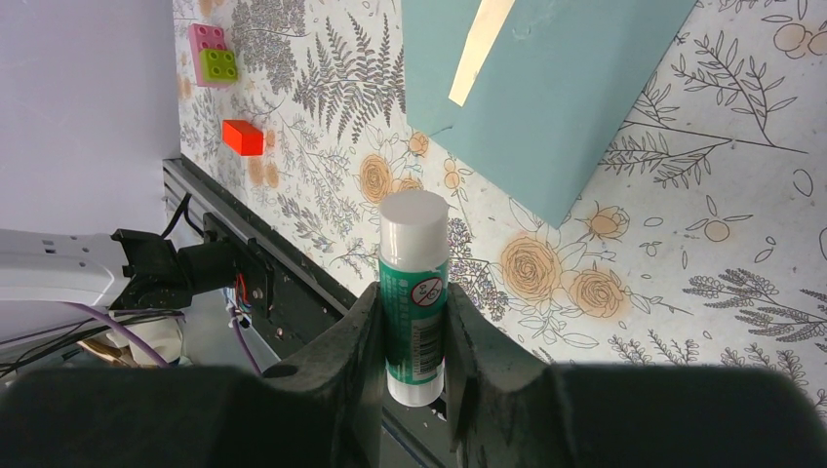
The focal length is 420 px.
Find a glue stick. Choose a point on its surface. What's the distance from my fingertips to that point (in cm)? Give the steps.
Where the fingertips would meet: pixel (415, 290), depth ≈ 14.9 cm
Glue stick: pixel (412, 209), depth ≈ 10.7 cm
Ahead = object depth - fingertip depth = 10.7 - 14.9 = -4.2 cm
Right of the fingertips ≈ -0.1 cm
Down from the fingertips ≈ -2.6 cm
Straight-line distance = √(ahead² + right² + down²) = √((-4.2)² + (-0.1)² + (-2.6)²) = 4.9 cm
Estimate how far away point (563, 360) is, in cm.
24.8
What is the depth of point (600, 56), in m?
0.201
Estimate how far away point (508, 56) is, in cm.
23.4
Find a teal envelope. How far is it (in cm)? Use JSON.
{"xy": [578, 49], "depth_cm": 20.7}
